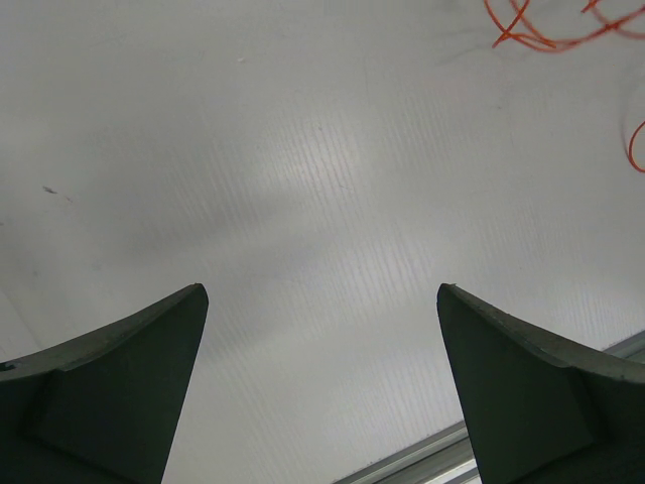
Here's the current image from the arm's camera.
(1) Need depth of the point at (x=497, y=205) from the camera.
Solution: 28.1 centimeters
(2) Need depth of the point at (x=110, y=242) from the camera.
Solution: 24.1 centimeters
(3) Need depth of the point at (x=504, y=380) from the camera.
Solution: 9.3 centimeters
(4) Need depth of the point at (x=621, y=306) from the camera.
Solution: 32.1 centimeters
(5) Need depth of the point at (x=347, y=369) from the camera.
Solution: 28.7 centimeters
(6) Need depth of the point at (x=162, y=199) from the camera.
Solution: 24.1 centimeters
